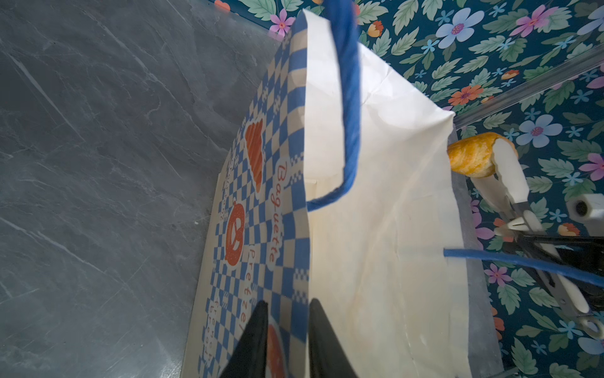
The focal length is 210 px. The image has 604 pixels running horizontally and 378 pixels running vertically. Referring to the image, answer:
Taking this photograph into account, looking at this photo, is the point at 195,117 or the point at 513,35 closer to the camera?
the point at 195,117

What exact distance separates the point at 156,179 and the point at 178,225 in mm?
72

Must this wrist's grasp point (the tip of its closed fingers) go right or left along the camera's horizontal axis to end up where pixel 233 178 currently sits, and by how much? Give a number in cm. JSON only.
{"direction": "left", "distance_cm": 5.5}

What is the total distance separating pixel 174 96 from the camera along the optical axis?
35.2cm

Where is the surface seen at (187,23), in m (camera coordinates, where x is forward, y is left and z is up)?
(0.392, 0.191, 0.291)

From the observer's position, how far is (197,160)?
34.5cm

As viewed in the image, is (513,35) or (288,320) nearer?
(288,320)

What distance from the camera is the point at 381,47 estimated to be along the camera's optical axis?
1.764 feet

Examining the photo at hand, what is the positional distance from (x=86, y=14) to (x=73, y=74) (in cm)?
10.1

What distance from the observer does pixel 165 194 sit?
31.5cm

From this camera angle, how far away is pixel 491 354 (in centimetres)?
56.6

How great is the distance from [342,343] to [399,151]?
23.2 centimetres

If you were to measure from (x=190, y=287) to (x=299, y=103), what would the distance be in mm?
300

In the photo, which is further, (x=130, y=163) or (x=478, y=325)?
(x=478, y=325)

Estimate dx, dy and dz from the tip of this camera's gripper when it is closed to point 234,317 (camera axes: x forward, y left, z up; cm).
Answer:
(5.1, 3.7, -3.1)

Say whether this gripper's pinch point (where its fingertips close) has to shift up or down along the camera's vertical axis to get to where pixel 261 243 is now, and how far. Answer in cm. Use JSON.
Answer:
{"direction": "up", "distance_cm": 2.3}

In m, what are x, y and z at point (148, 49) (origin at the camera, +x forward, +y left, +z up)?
(0.351, 0.237, 0.221)

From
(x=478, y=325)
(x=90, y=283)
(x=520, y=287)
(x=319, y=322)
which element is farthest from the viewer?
(x=520, y=287)

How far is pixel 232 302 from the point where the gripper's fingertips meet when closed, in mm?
80

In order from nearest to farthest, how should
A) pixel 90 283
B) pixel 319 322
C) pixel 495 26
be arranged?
pixel 319 322
pixel 90 283
pixel 495 26

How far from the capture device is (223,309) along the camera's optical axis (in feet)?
0.569

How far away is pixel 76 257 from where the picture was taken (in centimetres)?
25.8

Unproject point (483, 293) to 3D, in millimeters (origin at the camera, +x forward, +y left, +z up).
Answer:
(611, -564, -278)

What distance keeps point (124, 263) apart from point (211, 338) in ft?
0.572

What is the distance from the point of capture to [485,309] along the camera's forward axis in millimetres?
598

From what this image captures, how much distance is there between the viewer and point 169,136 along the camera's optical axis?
1.096 ft

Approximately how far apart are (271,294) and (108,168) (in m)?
0.318
